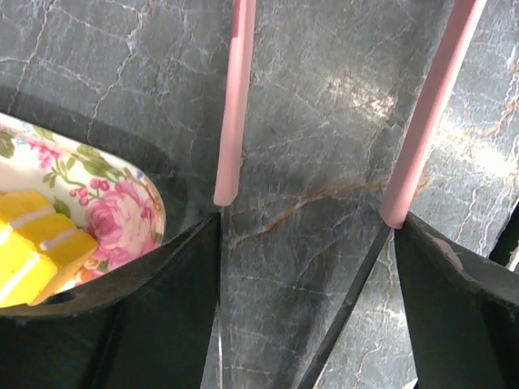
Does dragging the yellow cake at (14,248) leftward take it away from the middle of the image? yes
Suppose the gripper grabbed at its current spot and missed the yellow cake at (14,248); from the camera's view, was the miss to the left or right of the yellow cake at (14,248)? right
